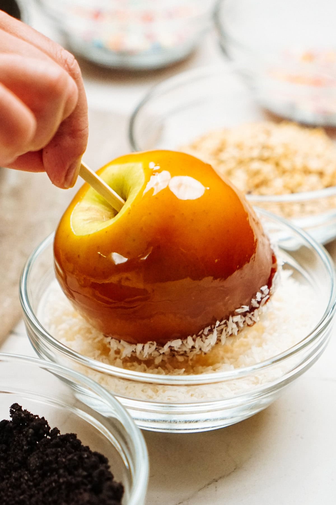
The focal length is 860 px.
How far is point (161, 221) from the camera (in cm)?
31.4
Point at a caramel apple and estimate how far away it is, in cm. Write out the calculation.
Position in the image: (161, 249)
Edge pixels: (55, 259), (267, 240)
Apparent size = √((267 − 55)² + (259 − 240)²) = 213 px
Actual size ≈ 8.0 cm
Distance from the camera = focal length × actual size ÷ apparent size = 860 × 8.0 ÷ 213 = 32.3 cm
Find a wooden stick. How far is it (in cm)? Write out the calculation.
Position in the image: (101, 187)
Edge pixels: (81, 166), (122, 207)
Apparent size = √((122 − 81)² + (207 − 166)²) = 58 px
Actual size ≈ 2.2 cm
Distance from the camera = focal length × actual size ÷ apparent size = 860 × 2.2 ÷ 58 = 32.6 cm
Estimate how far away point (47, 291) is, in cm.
38.2
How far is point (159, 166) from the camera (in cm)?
32.6
